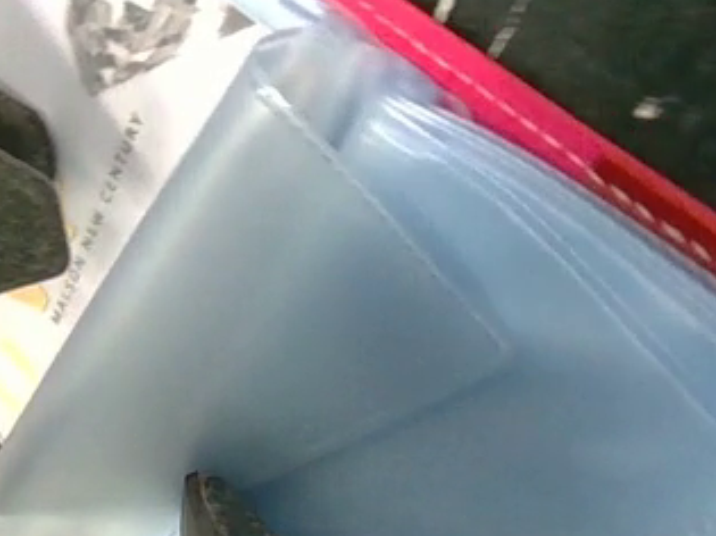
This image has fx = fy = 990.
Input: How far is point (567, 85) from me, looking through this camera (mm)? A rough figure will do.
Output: 109
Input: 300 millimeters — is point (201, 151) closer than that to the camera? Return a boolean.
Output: True
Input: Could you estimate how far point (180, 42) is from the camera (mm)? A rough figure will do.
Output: 128
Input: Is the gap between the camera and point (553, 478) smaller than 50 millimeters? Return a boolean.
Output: False
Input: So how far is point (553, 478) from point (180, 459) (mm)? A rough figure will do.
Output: 53
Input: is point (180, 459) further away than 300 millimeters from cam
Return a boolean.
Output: False
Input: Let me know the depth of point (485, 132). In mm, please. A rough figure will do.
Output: 111
